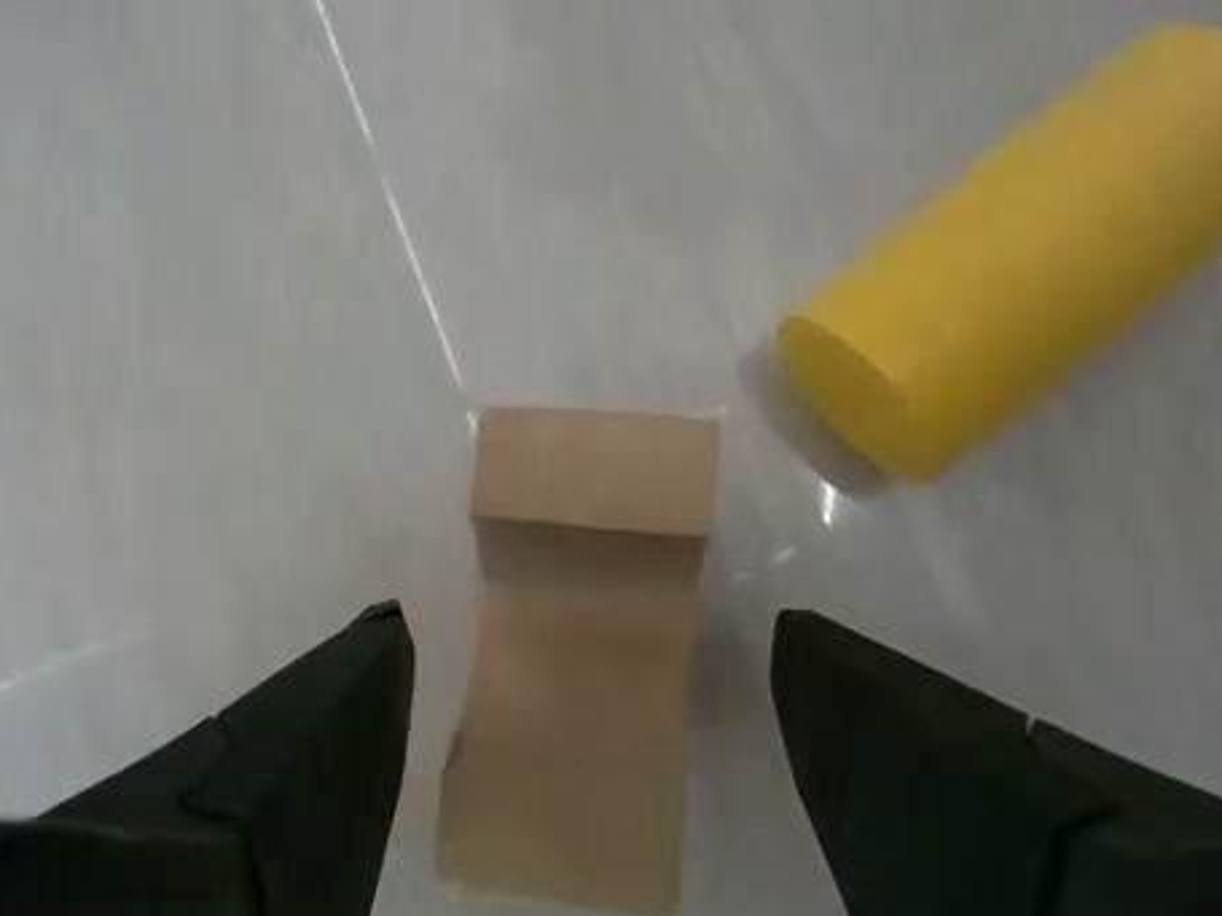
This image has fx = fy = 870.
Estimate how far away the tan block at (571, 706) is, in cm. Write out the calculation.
Real span: about 6.1 cm
Opposite edges: (555, 903), (596, 413)
Apparent span = sqrt((596 - 555)^2 + (903 - 413)^2) = 492 px
Depth = focal length * real span / apparent span = 870 * 6.1 / 492 = 10.8 cm
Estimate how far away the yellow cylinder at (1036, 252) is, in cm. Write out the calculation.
Real span: about 2.8 cm
Opposite edges: (969, 168), (1109, 345)
Apparent span = sqrt((1109 - 969)^2 + (345 - 168)^2) = 226 px
Depth = focal length * real span / apparent span = 870 * 2.8 / 226 = 10.8 cm
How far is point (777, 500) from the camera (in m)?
0.131
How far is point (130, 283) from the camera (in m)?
0.146
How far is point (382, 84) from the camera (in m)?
0.144
